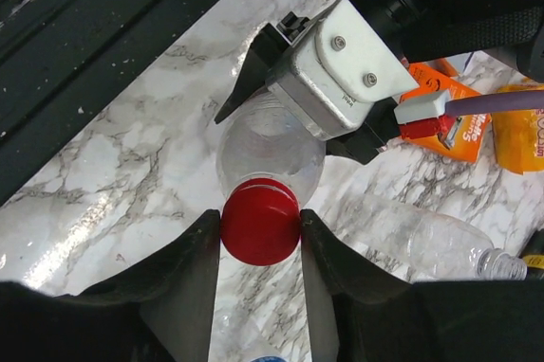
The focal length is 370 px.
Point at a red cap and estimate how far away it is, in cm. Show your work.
Location: (260, 215)
Edge pixels: (260, 178), (260, 265)
Span in the image = 265 - 178 = 87 px
Real span ~ 3.4 cm
Distance = focal length * real span / span in the image = 370 * 3.4 / 87 = 14.5 cm
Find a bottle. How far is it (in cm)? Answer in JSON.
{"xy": [271, 158], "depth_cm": 18.0}
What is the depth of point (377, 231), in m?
0.42
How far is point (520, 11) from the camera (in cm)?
15.2
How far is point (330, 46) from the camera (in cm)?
14.7
